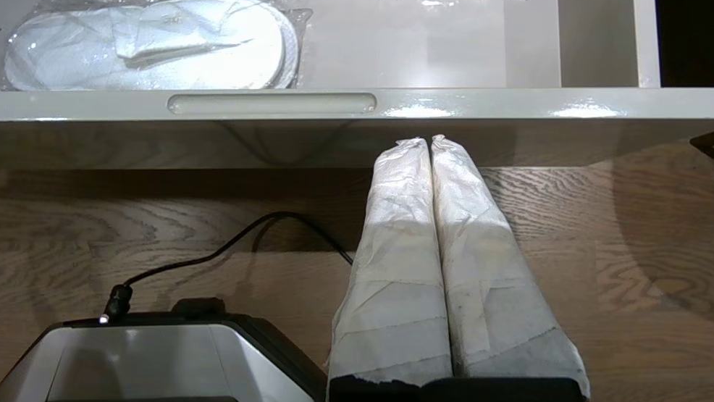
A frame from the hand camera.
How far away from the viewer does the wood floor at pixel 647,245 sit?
The wood floor at pixel 647,245 sits about 79.7 centimeters away.
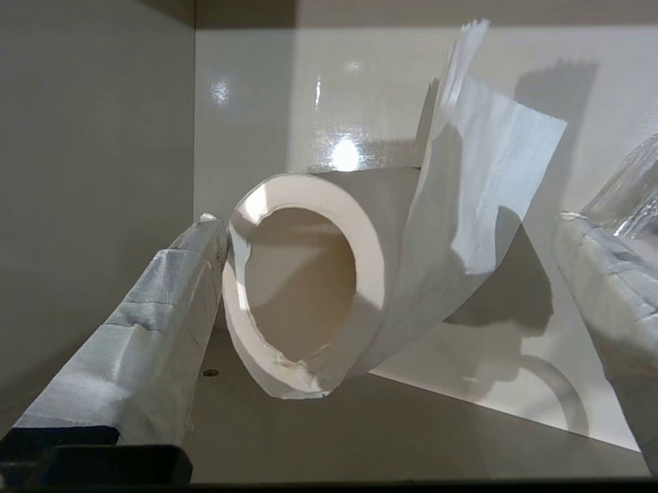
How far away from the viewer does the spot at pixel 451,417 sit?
The spot at pixel 451,417 sits about 20.4 centimeters away.
